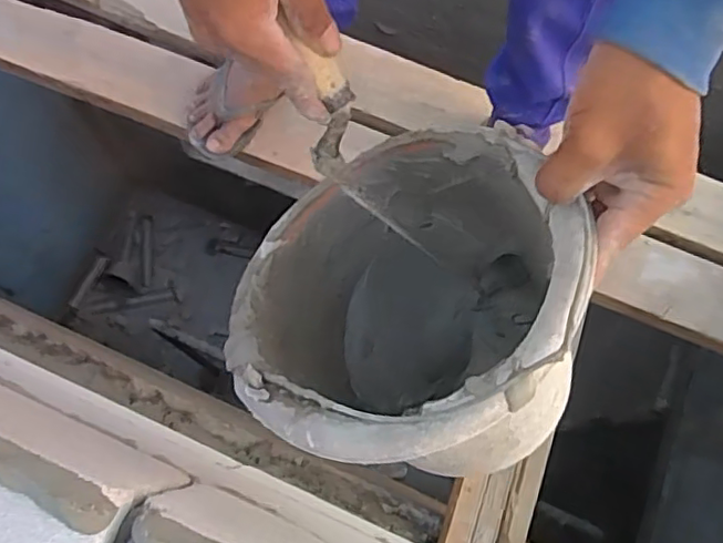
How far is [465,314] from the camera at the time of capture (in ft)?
1.79

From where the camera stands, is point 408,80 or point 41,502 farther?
point 408,80

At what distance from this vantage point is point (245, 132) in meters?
0.95

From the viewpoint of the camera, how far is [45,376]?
767mm

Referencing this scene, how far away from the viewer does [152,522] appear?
1.128ft

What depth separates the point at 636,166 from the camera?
33.4 centimetres

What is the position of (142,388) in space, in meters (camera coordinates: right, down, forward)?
(-0.329, 0.175, 0.976)

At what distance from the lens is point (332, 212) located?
0.53 meters

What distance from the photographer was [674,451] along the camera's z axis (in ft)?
7.20

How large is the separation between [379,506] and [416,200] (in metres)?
0.56

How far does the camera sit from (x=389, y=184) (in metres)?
0.52

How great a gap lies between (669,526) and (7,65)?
7.061ft

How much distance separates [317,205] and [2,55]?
2.438 ft

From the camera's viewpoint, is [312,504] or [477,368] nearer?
[477,368]

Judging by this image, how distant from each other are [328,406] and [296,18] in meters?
0.23

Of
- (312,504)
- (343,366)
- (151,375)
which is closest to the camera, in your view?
(343,366)

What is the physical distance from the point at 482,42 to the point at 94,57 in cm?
103.8

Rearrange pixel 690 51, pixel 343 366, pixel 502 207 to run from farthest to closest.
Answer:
pixel 343 366
pixel 502 207
pixel 690 51

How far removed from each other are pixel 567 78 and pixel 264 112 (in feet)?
1.37

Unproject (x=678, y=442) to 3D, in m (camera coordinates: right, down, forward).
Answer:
(1.041, 0.563, 2.180)

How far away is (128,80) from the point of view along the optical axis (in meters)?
0.94

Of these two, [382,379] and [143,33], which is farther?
[143,33]

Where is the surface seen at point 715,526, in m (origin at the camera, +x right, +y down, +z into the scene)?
(1.006, 0.725, 1.886)
